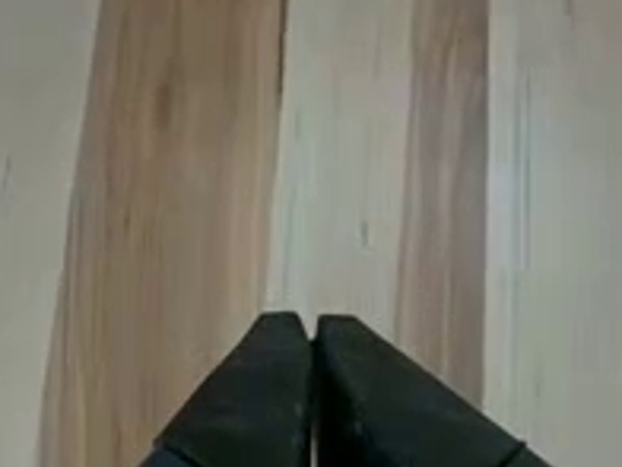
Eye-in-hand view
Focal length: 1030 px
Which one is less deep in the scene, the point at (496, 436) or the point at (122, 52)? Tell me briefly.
Going with the point at (496, 436).

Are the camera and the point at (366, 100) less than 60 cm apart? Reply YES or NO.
YES

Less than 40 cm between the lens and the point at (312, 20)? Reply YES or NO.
YES

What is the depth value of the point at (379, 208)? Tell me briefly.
Roughly 22 cm from the viewpoint.

